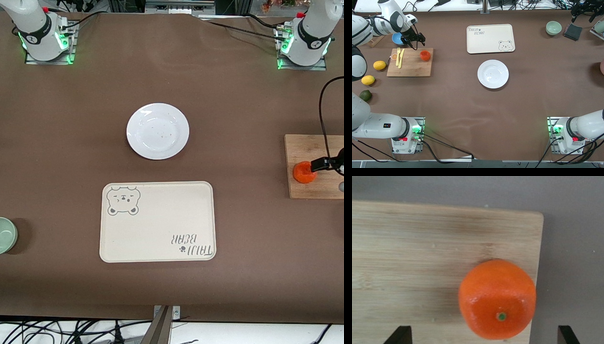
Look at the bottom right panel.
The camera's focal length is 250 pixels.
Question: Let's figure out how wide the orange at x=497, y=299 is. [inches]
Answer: Around 2.8 in across.

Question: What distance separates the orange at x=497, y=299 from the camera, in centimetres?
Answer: It's about 21.3 cm away.

